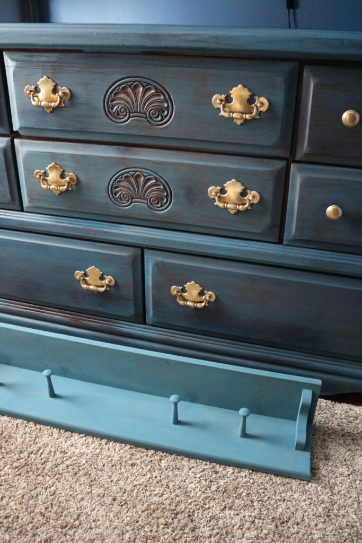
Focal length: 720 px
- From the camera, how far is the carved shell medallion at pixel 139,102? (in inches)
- 59.7 in.
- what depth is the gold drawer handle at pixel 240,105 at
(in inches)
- 57.2 in.
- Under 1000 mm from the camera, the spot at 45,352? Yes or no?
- No.
